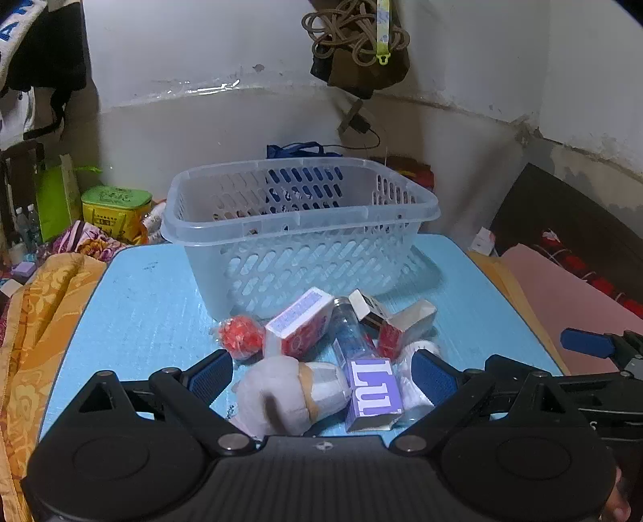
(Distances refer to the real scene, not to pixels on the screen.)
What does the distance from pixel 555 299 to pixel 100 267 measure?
4.363 feet

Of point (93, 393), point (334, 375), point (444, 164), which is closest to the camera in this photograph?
point (93, 393)

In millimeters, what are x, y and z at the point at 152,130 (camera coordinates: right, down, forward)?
(-589, -542, 828)

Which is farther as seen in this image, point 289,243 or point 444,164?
point 444,164

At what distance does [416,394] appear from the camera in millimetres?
217

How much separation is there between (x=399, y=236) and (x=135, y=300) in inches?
12.74

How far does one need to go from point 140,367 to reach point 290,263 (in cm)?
18.2

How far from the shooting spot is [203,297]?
0.29 m

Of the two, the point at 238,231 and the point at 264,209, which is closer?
the point at 238,231

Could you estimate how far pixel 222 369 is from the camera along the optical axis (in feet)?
0.41

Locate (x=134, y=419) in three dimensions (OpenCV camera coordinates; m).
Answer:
(-0.048, 0.034, 0.060)

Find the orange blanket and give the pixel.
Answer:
[36, 321]

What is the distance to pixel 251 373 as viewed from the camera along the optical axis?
0.21 m

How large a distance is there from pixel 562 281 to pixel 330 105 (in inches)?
36.96

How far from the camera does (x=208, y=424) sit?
66mm

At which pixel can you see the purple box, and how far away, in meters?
[371,396], 0.211 meters

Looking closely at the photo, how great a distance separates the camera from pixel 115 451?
0.153ft

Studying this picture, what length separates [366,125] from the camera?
0.91 metres

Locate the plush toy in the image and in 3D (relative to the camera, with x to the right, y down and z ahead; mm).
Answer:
(289, 392), at (-21, 72, 193)

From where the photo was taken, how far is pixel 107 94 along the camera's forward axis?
69.8cm

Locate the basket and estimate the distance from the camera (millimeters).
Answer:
(297, 225), 239 millimeters
